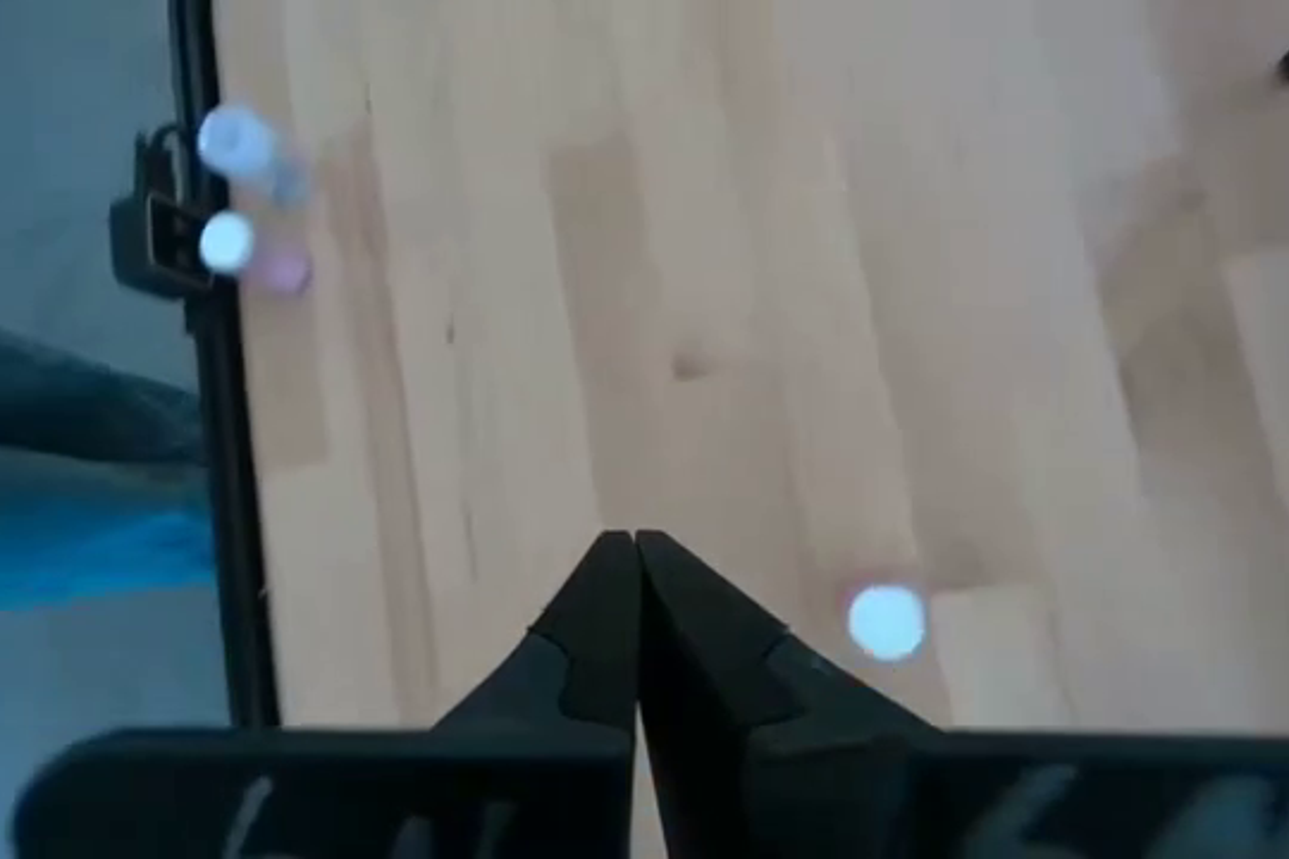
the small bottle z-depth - 11.4 inches
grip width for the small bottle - 1.1 inches
